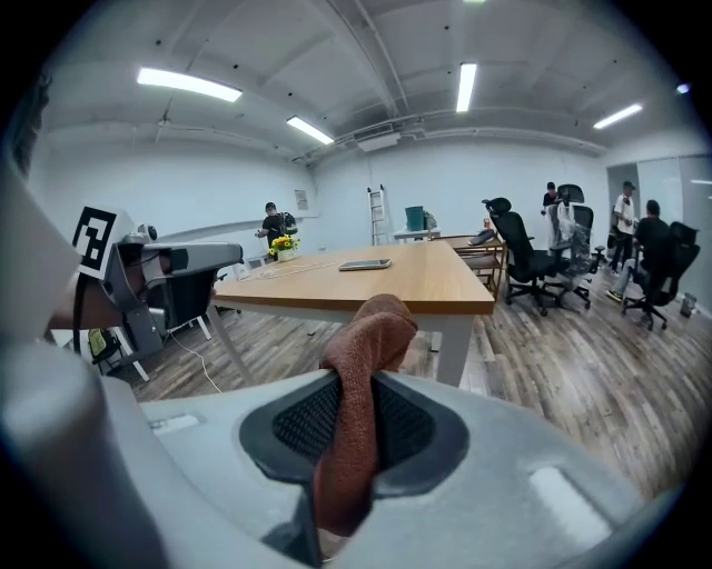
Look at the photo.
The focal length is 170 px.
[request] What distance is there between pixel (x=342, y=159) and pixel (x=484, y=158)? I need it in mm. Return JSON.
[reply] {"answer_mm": 3478}
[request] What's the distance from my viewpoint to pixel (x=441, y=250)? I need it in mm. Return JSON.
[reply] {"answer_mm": 622}
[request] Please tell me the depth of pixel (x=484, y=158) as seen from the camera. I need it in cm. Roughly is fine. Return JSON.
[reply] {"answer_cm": 257}
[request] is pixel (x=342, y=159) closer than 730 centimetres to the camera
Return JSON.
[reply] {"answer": true}
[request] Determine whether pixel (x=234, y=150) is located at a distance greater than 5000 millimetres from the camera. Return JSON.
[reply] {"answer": false}
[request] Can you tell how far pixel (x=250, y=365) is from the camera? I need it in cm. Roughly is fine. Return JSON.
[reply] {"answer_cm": 120}
